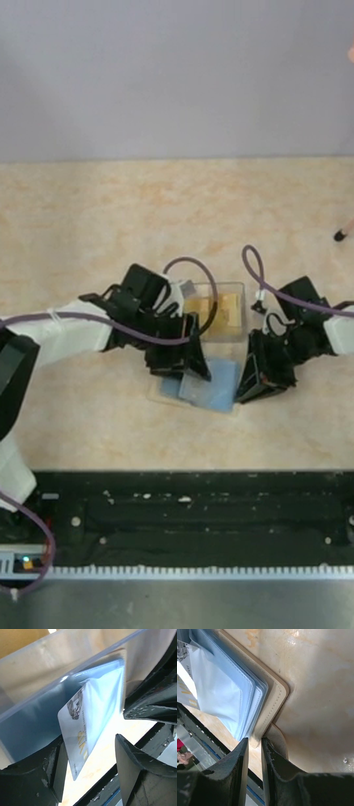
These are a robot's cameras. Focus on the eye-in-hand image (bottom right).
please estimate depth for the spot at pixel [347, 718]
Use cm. about 7.6 cm
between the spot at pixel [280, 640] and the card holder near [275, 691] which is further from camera the card holder near [275, 691]
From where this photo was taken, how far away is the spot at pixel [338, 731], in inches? about 3.3 in
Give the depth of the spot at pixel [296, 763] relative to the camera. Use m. about 0.134 m
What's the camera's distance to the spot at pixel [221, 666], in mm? about 102 mm
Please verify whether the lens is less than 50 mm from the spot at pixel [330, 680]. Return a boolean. false
